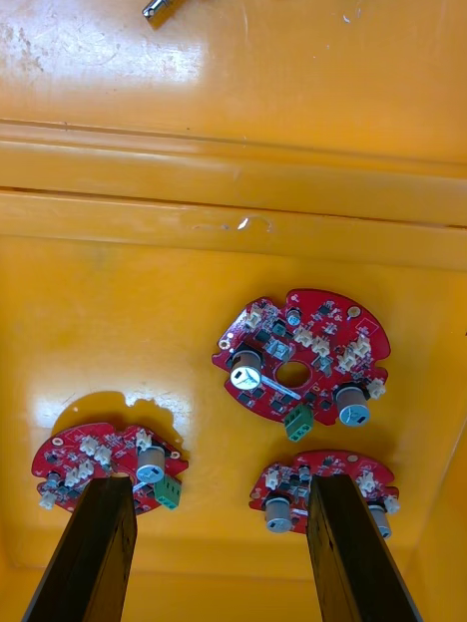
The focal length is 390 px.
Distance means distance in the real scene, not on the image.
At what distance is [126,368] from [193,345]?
0.137 feet

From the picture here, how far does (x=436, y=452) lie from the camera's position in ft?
0.837

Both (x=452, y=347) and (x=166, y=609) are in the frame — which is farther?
(x=166, y=609)

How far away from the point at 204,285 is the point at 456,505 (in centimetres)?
21.4

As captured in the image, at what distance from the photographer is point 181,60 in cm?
16.6

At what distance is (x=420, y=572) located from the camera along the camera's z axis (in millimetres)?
286

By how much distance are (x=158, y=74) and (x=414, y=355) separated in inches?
7.76

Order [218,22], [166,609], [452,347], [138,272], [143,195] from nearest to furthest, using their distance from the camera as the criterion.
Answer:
1. [143,195]
2. [218,22]
3. [138,272]
4. [452,347]
5. [166,609]

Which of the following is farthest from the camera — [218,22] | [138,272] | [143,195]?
[138,272]

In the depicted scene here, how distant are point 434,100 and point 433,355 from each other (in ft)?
0.438

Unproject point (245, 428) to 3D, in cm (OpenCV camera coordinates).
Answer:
(0.8, 7.2, 24.4)

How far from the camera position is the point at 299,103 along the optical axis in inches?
6.83

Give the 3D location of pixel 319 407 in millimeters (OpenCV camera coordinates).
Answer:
(50, 56, 231)

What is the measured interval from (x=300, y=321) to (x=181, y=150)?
0.330ft

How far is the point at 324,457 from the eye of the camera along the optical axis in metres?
0.238

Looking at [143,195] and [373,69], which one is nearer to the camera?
[143,195]

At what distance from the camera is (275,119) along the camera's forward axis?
17.6 cm

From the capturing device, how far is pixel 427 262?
0.451ft

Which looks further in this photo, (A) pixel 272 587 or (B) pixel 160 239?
(A) pixel 272 587

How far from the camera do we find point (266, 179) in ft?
0.410

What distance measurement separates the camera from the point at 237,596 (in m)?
0.294

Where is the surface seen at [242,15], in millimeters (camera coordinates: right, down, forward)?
(4, -124, 160)

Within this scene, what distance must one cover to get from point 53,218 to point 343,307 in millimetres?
137
